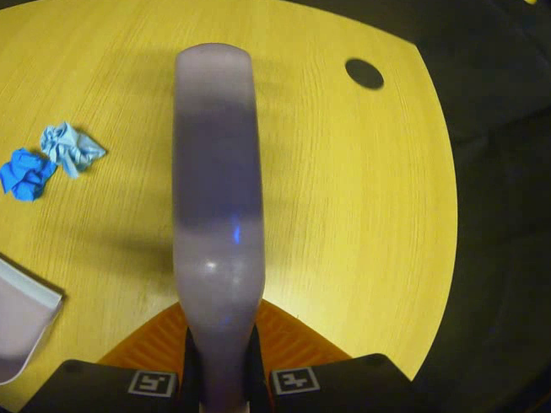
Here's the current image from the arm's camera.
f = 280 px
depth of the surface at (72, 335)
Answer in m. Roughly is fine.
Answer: 0.15m
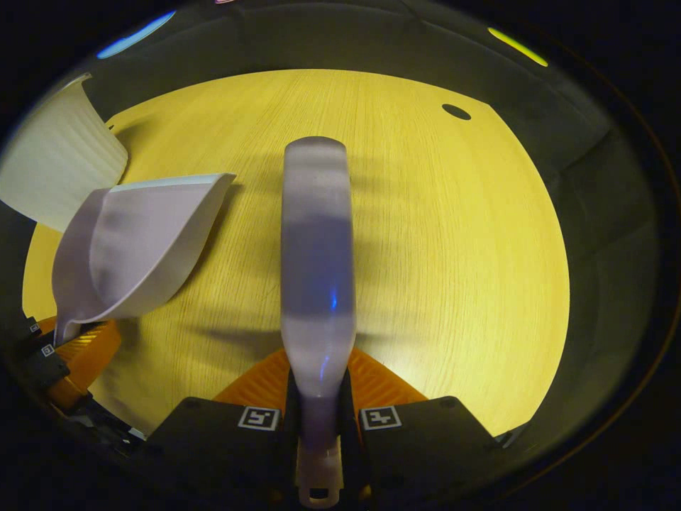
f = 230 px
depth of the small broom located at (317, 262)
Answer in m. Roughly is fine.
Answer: 0.10m
